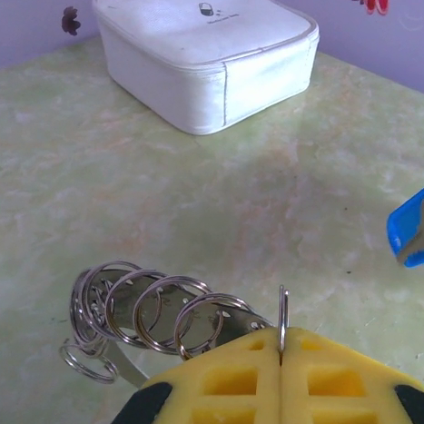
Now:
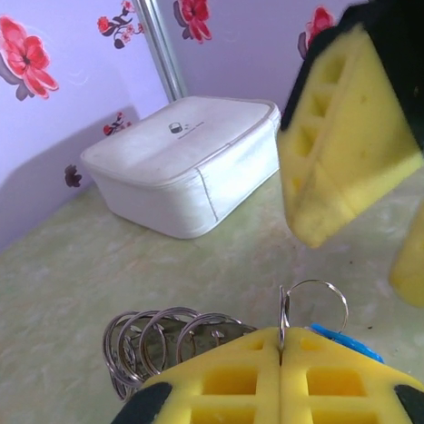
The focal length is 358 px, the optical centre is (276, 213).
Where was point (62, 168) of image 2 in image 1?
[62, 7]
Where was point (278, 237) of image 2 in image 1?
[281, 162]
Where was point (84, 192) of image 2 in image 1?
[80, 44]
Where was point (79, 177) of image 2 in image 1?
[77, 25]
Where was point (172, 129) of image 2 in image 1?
[202, 9]
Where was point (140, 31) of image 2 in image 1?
out of view
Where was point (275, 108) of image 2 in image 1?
[316, 28]
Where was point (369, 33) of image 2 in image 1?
moved
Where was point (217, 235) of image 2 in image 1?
[220, 140]
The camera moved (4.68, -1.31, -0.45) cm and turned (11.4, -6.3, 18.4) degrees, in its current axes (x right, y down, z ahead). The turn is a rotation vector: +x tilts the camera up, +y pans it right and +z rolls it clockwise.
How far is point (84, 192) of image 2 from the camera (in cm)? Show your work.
Same point in image 1: (80, 44)
Lens distortion: small
Without the rotation = (80, 44) rotated by (-11.4, 6.3, -18.4) degrees = (109, 186)
Shift in x = 109 − 84 = 25 px
Pixels from centre = 109 − 276 = -167 px
Depth = (focal length × move right − pixels from centre × move ahead) / shift = (358 × 4.68 − (-167) × (-0.45)) / 25 = (1675.44 − 75.15) / 25 = 1600.29 / 25 = 64.0 cm
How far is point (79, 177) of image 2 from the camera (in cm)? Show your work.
Same point in image 1: (77, 25)
Lens distortion: small
Without the rotation = (77, 25) rotated by (-11.4, 6.3, -18.4) degrees = (103, 171)
Shift in x = 103 − 79 = 24 px
Pixels from centre = 103 − 276 = -173 px
Depth = (focal length × move right − pixels from centre × move ahead) / shift = (358 × 4.68 − (-173) × (-0.45)) / 24 = (1675.44 − 77.85) / 24 = 1597.59 / 24 = 66.6 cm
